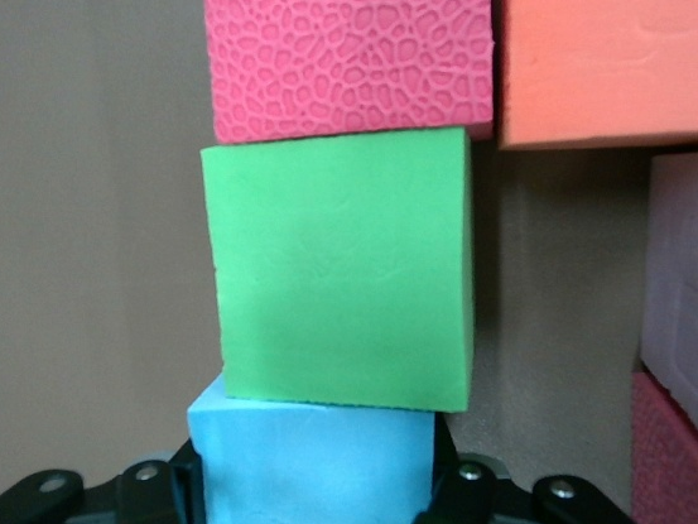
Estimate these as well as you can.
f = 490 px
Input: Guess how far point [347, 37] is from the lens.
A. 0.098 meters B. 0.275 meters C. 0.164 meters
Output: A
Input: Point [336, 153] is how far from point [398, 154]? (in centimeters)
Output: 1.3 centimeters
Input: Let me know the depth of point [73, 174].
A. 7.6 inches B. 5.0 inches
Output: A
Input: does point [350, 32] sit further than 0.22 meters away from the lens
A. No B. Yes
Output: A
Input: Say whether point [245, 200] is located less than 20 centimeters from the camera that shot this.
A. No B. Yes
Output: B
